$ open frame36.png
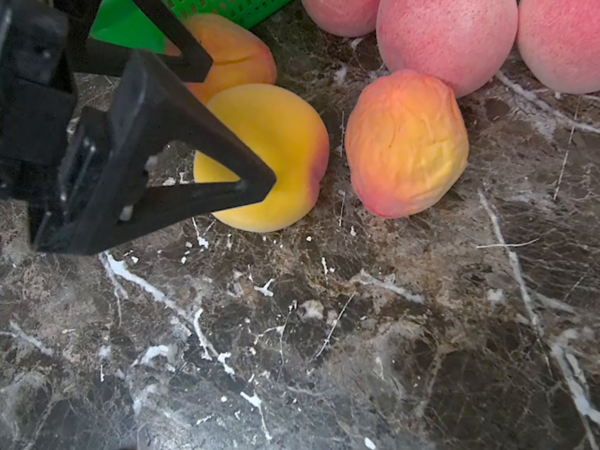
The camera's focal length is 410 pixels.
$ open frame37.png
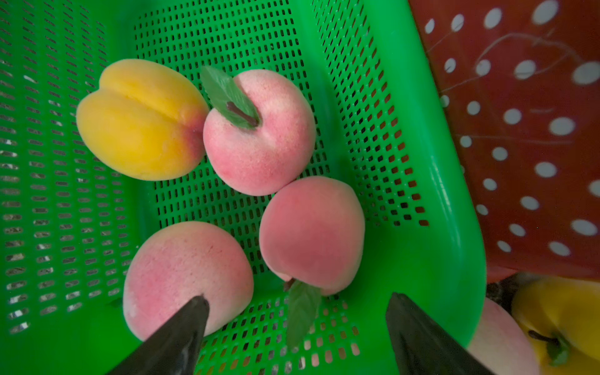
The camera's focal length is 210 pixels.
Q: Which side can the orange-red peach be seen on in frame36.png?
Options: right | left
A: right
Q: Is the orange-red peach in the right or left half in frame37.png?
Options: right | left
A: left
